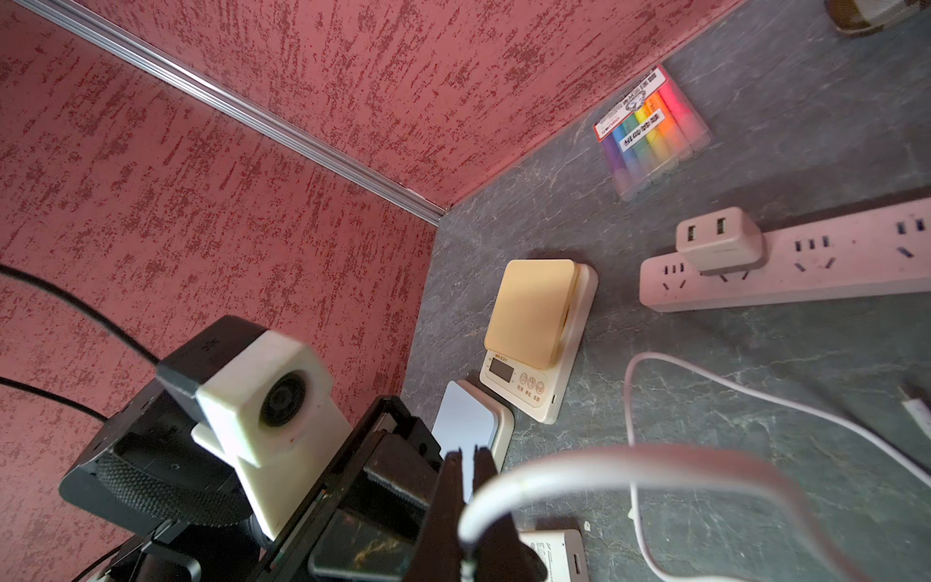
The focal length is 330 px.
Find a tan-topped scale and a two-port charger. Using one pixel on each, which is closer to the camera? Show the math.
Tan-topped scale: pixel (535, 313), depth ~ 40.0 cm
Two-port charger: pixel (714, 242), depth ~ 22.3 cm
Compare the depths: 22.3 < 40.0
Answer: two-port charger
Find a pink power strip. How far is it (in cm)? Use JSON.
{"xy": [806, 266], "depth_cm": 21.5}
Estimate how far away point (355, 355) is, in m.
0.717
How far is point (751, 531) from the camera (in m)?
0.217
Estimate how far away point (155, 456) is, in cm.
16.1
